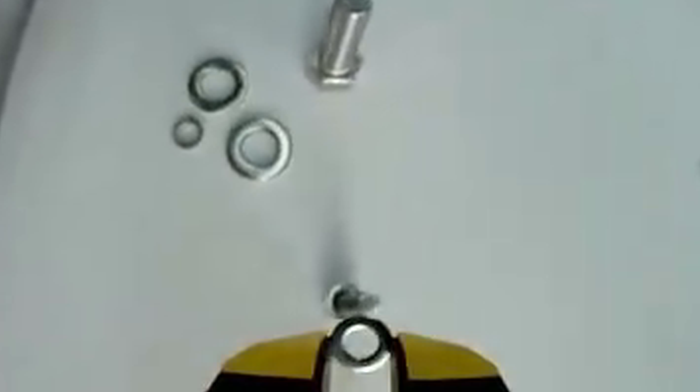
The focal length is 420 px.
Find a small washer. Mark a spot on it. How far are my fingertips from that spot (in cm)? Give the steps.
Where the fingertips would meet: at (356, 344), depth ≈ 12.5 cm
Small washer: at (259, 127), depth ≈ 23.3 cm
Ahead = object depth - fingertip depth = 23.3 - 12.5 = 10.8 cm
Right of the fingertips ≈ -5.2 cm
Down from the fingertips ≈ -7.7 cm
Total distance = √(ahead² + right² + down²) = √(10.8² + (-5.2)² + (-7.7)²) = 14.2 cm
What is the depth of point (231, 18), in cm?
25.6
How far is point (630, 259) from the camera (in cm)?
24.8
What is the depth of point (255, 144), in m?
0.230
